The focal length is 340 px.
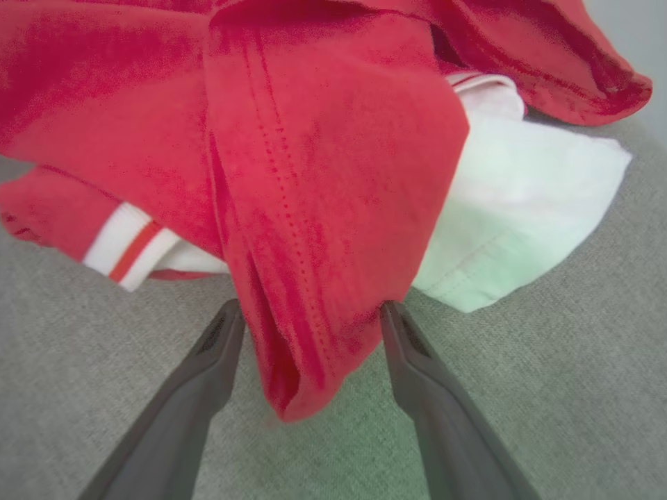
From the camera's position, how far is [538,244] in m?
0.097

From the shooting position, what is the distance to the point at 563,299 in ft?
0.496

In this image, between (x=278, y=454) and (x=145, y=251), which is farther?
(x=278, y=454)

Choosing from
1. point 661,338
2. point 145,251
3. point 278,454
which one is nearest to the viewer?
point 145,251

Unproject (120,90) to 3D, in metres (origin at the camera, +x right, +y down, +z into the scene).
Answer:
(-0.059, -0.044, 0.091)

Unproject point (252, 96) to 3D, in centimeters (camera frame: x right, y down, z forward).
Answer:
(-2.0, -3.8, 8.6)

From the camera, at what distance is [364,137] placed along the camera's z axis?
0.296ft

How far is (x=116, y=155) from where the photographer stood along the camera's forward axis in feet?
0.269

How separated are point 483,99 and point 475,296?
6.6 cm

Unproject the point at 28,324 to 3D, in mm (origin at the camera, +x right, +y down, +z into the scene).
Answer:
(-109, 27, 114)

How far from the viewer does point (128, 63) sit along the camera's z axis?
9.2 cm

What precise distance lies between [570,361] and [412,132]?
118 mm

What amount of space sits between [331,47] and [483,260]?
7.4 centimetres

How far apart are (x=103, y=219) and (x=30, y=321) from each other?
0.071 metres

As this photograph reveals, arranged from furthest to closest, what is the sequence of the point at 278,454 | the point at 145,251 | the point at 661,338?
the point at 661,338, the point at 278,454, the point at 145,251

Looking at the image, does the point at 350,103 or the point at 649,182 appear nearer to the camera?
the point at 350,103

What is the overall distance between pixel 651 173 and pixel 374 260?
7.65 inches

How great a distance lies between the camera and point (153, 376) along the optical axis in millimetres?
116

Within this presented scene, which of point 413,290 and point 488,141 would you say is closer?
point 488,141

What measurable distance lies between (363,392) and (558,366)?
0.263 ft

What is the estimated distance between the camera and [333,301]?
0.092 metres

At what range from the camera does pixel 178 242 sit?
0.281 ft

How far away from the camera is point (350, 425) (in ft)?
0.400
